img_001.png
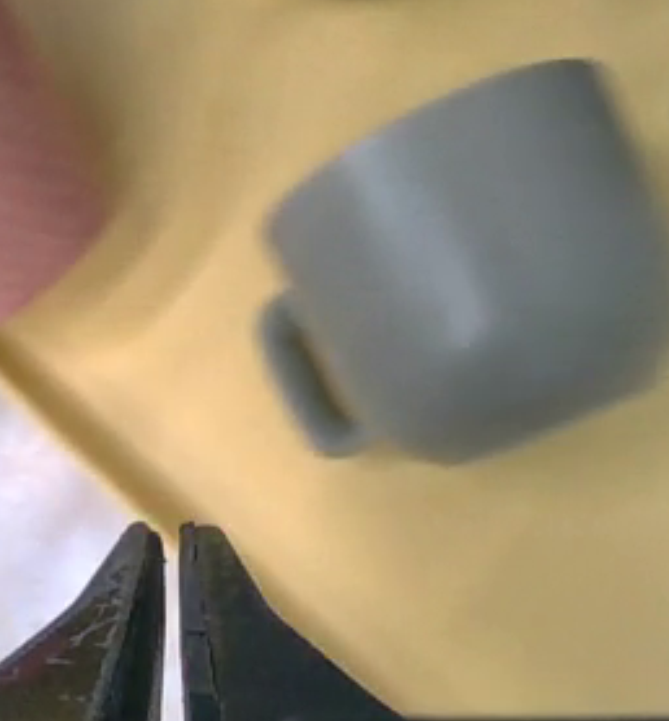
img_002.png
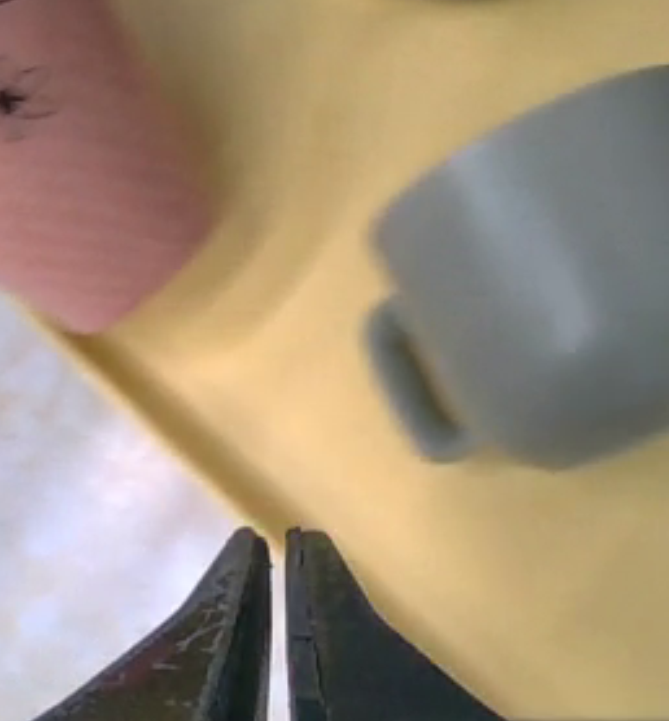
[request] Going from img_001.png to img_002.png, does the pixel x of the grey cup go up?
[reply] yes
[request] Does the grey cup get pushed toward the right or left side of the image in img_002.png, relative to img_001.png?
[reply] right
